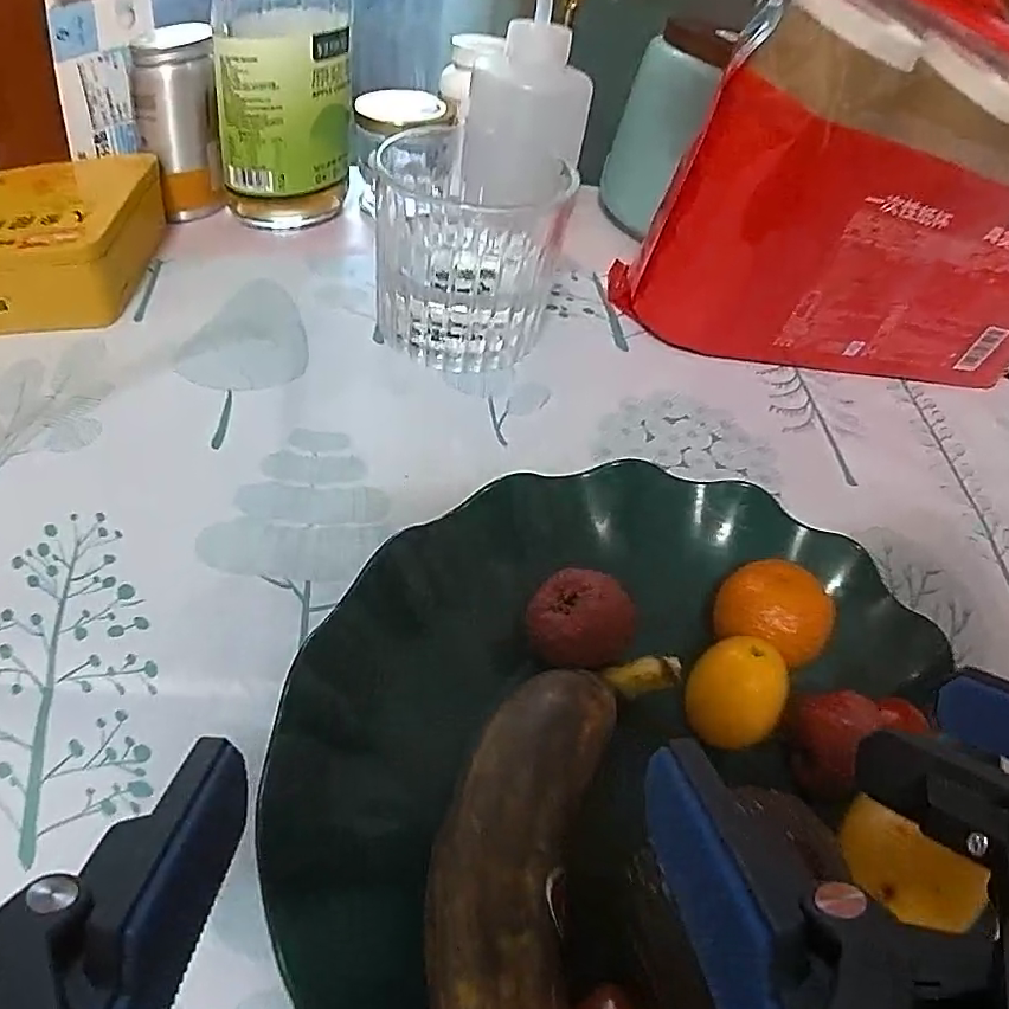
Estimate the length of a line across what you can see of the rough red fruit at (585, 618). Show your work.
Real size ~ 3.4 cm
Endpoints: (525, 618), (635, 618)
Size in the image = 635 - 525 = 110 px
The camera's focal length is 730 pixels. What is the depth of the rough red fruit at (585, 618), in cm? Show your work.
Distance from the camera = focal length * real size / size in the image = 730 * 3.4 / 110 = 22.6 cm
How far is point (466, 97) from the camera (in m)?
0.324
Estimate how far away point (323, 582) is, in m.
0.246
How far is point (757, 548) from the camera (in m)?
0.247
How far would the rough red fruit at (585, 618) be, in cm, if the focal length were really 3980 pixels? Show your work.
Distance from the camera = focal length * real size / size in the image = 3980 * 3.4 / 110 = 123.0 cm
